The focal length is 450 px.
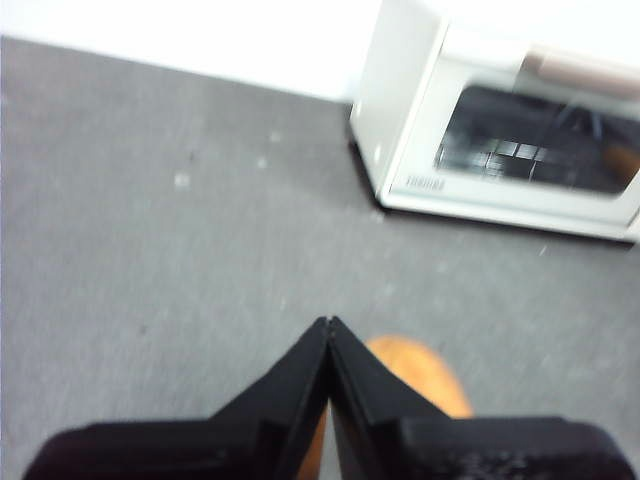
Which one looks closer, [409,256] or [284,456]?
[284,456]

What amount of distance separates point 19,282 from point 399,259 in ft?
1.01

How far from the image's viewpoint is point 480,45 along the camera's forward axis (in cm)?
37.3

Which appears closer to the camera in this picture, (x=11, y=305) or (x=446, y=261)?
(x=11, y=305)

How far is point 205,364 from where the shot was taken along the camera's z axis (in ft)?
0.97

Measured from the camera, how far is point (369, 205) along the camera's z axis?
19.96 inches

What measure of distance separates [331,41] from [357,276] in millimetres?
472

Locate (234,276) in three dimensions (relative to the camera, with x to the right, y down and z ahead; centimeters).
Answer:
(-7.5, 2.9, 36.7)

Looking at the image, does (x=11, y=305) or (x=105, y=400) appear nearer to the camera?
(x=105, y=400)

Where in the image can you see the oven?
[501, 130]

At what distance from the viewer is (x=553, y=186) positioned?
482 millimetres

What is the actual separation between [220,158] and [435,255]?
261 mm

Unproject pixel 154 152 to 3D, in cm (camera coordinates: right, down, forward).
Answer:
(-18.6, -9.5, 49.1)

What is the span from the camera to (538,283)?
45.9cm

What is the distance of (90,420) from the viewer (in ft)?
0.82

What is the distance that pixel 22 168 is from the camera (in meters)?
0.41

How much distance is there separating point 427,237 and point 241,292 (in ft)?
0.71

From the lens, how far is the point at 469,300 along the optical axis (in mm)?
411
